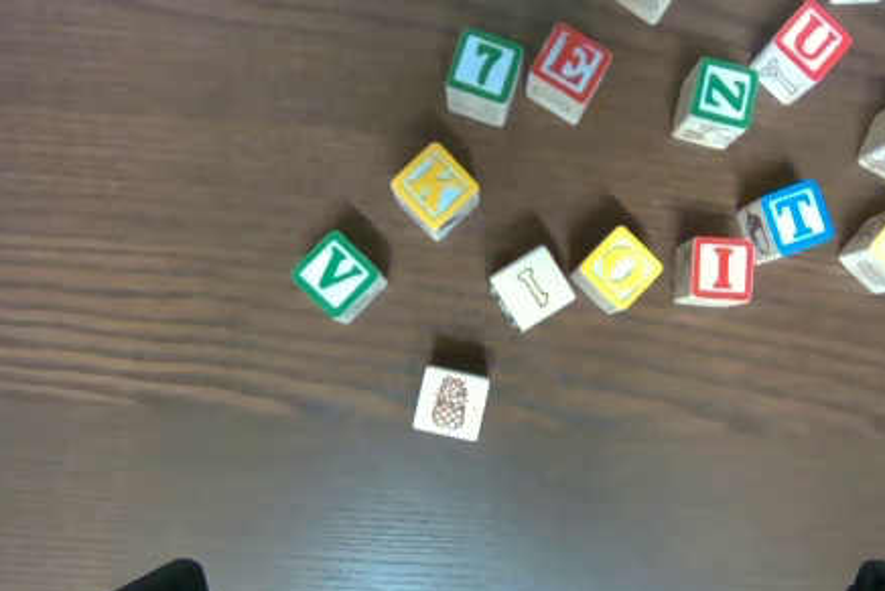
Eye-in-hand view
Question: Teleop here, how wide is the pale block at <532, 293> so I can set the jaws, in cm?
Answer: about 3.2 centimetres

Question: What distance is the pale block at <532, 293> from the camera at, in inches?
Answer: about 12.1 inches

